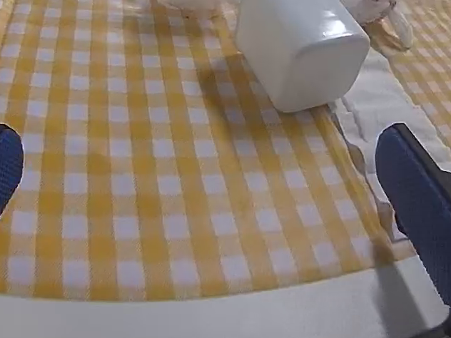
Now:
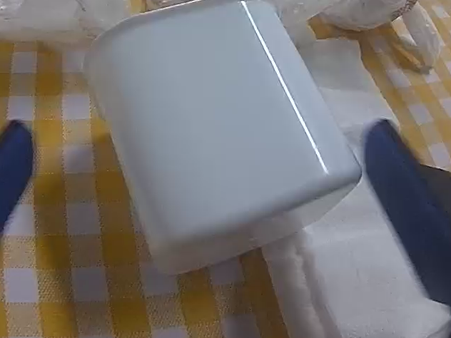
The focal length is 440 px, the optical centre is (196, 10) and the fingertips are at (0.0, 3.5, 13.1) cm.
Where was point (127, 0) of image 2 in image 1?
out of view
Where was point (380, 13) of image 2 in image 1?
[374, 11]
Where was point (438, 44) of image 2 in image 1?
[412, 38]
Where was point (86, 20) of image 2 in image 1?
out of view
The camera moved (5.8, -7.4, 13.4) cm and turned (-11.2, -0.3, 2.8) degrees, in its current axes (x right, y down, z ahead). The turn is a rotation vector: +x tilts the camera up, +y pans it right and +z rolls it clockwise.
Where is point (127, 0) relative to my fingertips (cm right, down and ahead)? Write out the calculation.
In image 1: out of view, so can't triangulate
Estimated depth: about 15.7 cm
Right of the camera = (x - centre x) * depth / focal length = (127 - 196) * 15.7 / 440 = -2.5 cm
Down from the camera = (y - centre y) * depth / focal length = (0 - 10) * 15.7 / 440 = -0.4 cm
From the fingertips = (right, down, depth) - fingertips = (-2.5, -0.4, 15.7) - (0.0, 3.5, 13.1) = (-2.5, -3.9, 2.6) cm
Between the fingers? no
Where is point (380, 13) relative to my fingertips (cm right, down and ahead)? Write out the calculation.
In image 1: (374, 11)
Lens distortion: significant, but it mostly cancels in the depth
With the camera's turn undone = (374, 11) rotated by (11.2, 0.3, -2.8) degrees = (378, -85)
Shift in y = -85 - 13 = -98 px
Pixels from centre = -85 - 10 = -95 px
Depth = (focal length * move down - pixels from centre * move ahead) / shift = (440 * (-7.4) - (-95) * 13.4) / (-98) = (-3256 - (-1273)) / (-98) = -1983 / (-98) = 20.2 cm
Right of the camera: about 9.1 cm
Down from the camera: about 0.1 cm
From the fingertips = (right, down, depth) - fingertips = (9.1, 0.1, 20.2) - (0.0, 3.5, 13.1) = (9.1, -3.4, 7.1) cm
Between the fingers? no
